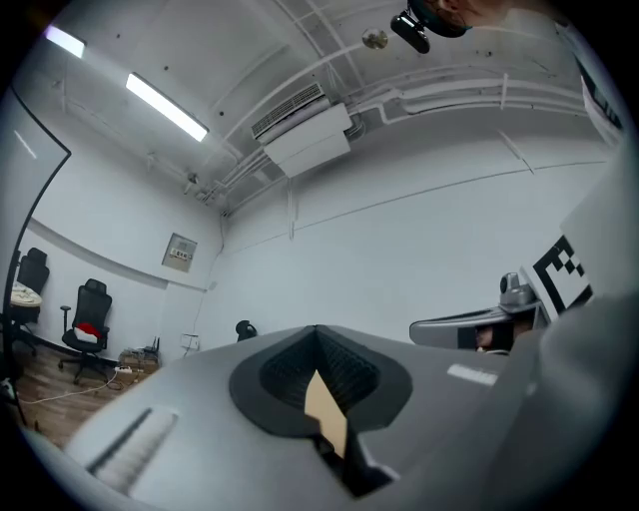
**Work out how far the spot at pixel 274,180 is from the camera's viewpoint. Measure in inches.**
100.5 inches

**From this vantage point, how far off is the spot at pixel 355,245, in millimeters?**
1358 millimeters

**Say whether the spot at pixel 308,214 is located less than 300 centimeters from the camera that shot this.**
yes

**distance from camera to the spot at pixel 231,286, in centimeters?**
211.7 centimeters

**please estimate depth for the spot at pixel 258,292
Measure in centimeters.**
175.4 centimeters

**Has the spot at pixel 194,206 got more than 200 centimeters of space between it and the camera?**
yes

